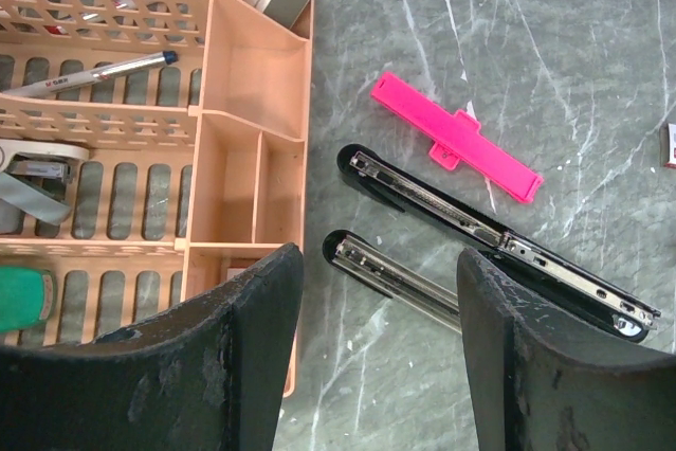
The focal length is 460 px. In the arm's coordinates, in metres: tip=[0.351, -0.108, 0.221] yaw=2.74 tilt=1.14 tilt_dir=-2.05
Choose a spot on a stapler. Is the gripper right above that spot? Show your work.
Stapler: pixel (1, 159)
Spot straight below the gripper: (341, 287)
Offset right in the picture ≈ -0.230 m
Offset up in the picture ≈ 0.076 m
Picture right, in the arm's axes = (cos(yaw), sin(yaw)) = (cos(2.74), sin(2.74)) = (-0.920, 0.391)
Picture up, in the arm's axes = (-sin(yaw), cos(yaw)) = (-0.391, -0.920)
Move = offset right × picture right + offset up × picture up = -0.230 × (-0.920, 0.391) + 0.076 × (-0.391, -0.920) = (0.182, -0.160) m
Goal = tip + move = (0.351, -0.108) + (0.182, -0.160) = (0.533, -0.268) m
Distance to move = √(0.182² + (-0.160)²) = 0.242 m
Lined up (within 0.02 m)? 0.242 ≥ 0.02, so no
